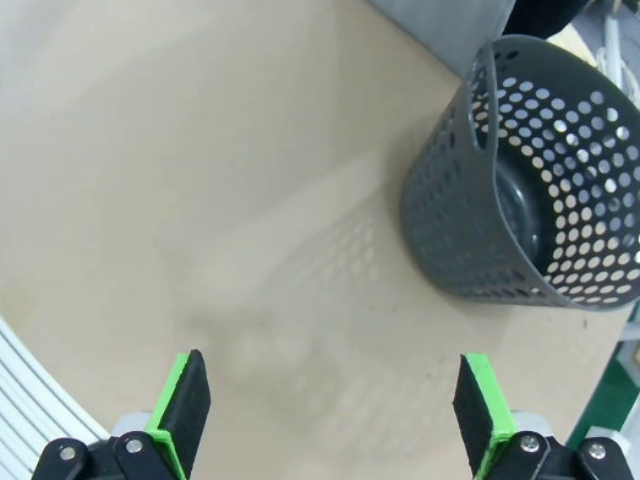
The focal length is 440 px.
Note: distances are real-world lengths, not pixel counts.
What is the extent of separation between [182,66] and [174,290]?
9.92 inches

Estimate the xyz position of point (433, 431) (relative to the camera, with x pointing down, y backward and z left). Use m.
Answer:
(0.206, -0.435, -0.121)

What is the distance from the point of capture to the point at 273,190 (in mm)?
454

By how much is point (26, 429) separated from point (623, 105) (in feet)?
2.183

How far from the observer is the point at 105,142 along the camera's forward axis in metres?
0.427

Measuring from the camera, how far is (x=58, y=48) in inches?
17.17

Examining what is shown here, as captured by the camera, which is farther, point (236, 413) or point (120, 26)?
point (120, 26)

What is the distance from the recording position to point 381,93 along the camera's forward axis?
19.97 inches

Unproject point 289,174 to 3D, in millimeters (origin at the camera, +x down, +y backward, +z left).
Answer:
(-69, -462, 32)

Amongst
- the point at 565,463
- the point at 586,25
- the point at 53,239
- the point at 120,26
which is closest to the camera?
the point at 565,463

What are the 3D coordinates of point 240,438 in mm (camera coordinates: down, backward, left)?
(192, -395, 78)

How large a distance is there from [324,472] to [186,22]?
1.733ft

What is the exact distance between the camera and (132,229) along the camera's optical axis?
415 millimetres

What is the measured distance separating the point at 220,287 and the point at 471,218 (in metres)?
0.243

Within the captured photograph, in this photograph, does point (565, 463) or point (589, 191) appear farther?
point (589, 191)

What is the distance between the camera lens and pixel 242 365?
0.410 m

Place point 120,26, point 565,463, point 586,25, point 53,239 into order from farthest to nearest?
point 586,25
point 120,26
point 53,239
point 565,463

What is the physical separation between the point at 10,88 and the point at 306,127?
0.364m

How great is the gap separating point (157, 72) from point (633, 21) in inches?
122.37

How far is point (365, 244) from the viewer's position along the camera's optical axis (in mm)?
462

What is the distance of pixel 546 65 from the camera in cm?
34.5

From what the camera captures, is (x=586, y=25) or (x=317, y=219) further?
(x=586, y=25)

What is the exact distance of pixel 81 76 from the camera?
0.436 metres
